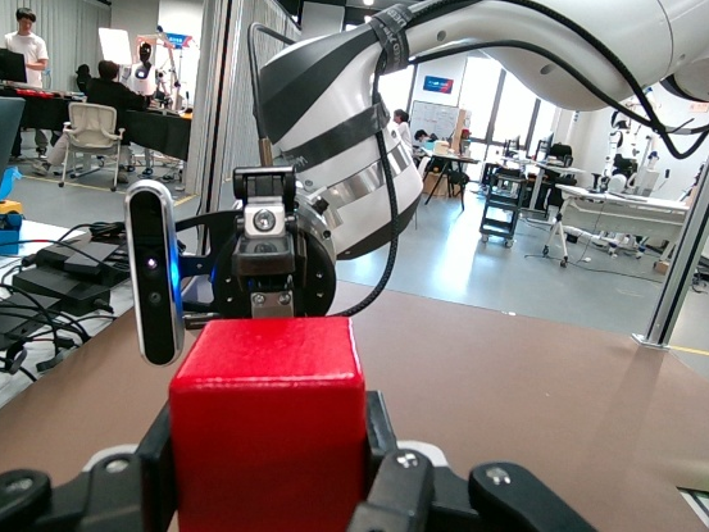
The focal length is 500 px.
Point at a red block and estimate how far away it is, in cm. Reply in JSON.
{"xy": [267, 431], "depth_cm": 12.7}
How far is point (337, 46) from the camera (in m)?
0.393
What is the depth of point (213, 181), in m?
1.340
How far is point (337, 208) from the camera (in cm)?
40.4
